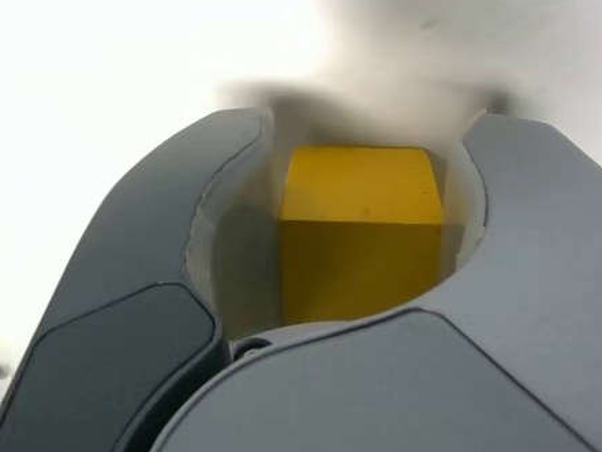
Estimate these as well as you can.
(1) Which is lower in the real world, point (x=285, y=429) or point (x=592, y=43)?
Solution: Point (x=592, y=43).
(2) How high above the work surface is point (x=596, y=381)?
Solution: ~10.9 centimeters.
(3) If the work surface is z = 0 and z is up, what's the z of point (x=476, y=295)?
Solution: ~9.9 centimeters.
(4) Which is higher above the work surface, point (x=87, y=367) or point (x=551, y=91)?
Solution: Point (x=87, y=367).
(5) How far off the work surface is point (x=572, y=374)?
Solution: ~10.9 centimeters.
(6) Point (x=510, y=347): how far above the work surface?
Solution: ~10.6 centimeters.
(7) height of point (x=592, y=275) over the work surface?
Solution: ~9.4 centimeters.
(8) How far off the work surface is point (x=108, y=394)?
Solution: ~11.4 centimeters.
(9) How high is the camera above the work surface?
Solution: ~15.2 centimeters.
